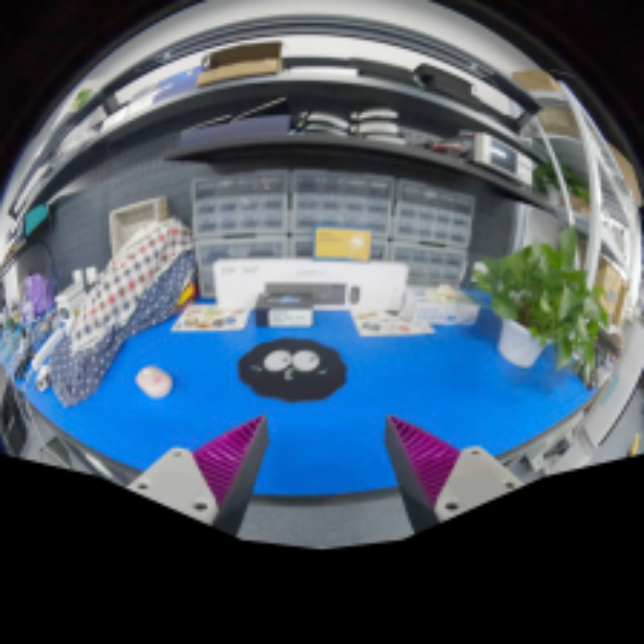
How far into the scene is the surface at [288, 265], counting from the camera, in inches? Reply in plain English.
The surface at [288, 265] has a depth from the camera of 25.8 inches.
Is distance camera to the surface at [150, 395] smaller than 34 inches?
Yes
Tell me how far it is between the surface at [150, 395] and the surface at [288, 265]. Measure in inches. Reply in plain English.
A straight line from the surface at [150, 395] to the surface at [288, 265] would be 18.2 inches long.
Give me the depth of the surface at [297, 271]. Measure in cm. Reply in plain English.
The surface at [297, 271] sits 66.4 centimetres from the camera.
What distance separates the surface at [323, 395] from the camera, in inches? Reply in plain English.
The distance from the camera to the surface at [323, 395] is 16.9 inches.
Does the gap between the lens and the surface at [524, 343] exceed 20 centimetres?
Yes
